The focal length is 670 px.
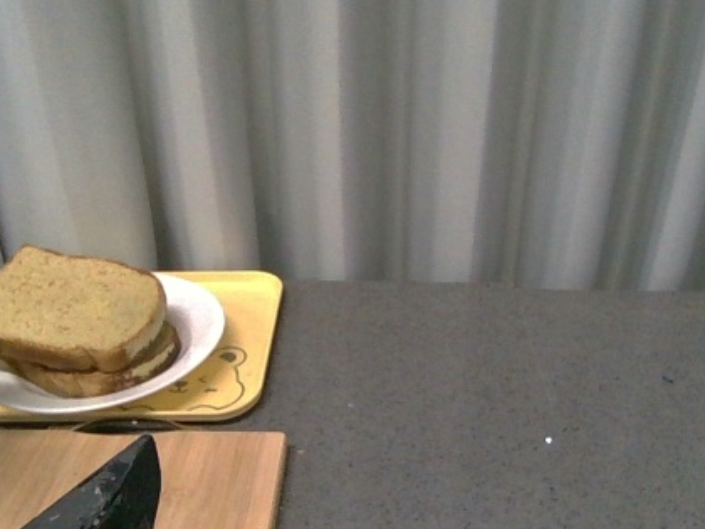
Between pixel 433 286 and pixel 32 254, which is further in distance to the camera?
pixel 433 286

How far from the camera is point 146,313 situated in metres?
0.515

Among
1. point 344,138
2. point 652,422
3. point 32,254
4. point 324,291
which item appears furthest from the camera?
point 324,291

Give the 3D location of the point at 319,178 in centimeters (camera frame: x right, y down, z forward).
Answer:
(-3.3, -8.7, 69.1)

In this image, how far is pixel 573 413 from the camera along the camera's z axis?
519 millimetres

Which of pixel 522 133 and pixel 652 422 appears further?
pixel 522 133

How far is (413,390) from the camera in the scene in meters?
0.548

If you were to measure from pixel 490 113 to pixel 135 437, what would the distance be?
0.425 meters

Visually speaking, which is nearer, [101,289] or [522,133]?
[101,289]

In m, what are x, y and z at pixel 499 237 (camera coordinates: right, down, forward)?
(0.157, -0.028, 0.716)

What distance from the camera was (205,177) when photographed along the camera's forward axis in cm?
67.5

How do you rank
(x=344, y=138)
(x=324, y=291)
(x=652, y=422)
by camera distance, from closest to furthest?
(x=652, y=422) < (x=344, y=138) < (x=324, y=291)

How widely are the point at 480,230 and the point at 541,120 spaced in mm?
124

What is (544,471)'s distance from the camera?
1.518 feet

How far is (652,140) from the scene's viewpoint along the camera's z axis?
2.181 ft

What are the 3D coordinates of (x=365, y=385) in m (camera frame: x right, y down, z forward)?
(0.011, 0.101, 0.556)

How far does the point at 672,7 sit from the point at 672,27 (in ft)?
0.059

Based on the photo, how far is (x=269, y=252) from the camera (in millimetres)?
763

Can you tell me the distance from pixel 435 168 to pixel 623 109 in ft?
0.607

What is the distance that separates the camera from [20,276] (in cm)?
55.0

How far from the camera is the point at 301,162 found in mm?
692

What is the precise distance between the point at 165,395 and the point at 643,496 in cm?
36.9

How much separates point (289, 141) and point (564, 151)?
276 millimetres
